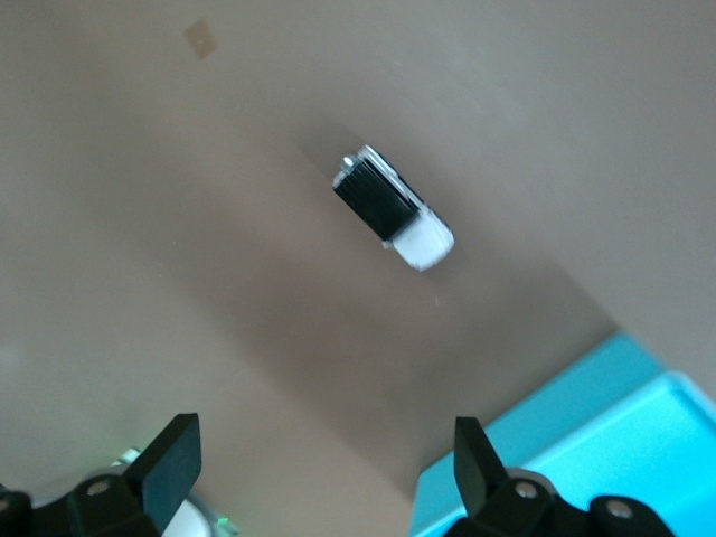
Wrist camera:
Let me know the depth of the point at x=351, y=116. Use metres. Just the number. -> 0.417
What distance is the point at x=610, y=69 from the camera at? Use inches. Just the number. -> 14.6
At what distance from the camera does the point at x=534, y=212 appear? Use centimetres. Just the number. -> 41.8
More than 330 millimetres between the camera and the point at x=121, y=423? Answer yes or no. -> Yes
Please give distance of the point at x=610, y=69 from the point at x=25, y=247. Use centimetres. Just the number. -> 66.1
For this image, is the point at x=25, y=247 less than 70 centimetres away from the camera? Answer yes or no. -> Yes
